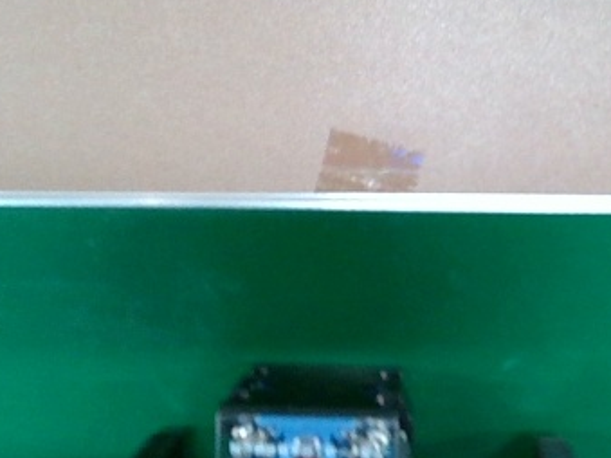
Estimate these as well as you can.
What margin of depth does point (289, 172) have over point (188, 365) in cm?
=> 6.4
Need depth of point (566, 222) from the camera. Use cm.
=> 13.6
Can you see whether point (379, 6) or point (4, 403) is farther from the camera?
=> point (379, 6)
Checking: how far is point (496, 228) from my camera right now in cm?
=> 13.9
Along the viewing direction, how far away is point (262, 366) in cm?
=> 14.9
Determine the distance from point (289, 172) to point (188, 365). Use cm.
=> 8.1
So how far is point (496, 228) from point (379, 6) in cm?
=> 9.6
